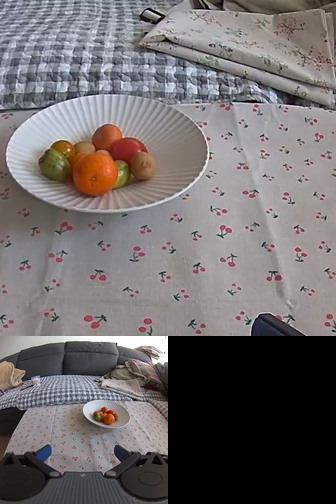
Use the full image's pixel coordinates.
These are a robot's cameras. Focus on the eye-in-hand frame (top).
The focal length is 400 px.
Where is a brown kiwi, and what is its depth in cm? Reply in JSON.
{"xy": [143, 164], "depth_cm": 40.0}
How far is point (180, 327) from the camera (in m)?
0.30
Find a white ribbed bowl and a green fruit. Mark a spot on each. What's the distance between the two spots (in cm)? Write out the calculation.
White ribbed bowl: pixel (25, 152), depth ≈ 42.1 cm
Green fruit: pixel (53, 165), depth ≈ 39.0 cm
Gap in the image plane ≈ 4.2 cm
Depth gap = 42.1 − 39.0 = 3.1 cm
Distance = √(gap in the image plane² + depth gap²) = √(4.2² + 3.1²) = 5.2 cm
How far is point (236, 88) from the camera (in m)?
0.53
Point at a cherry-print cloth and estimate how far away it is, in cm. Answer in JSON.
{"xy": [175, 269], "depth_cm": 34.7}
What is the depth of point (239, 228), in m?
0.38
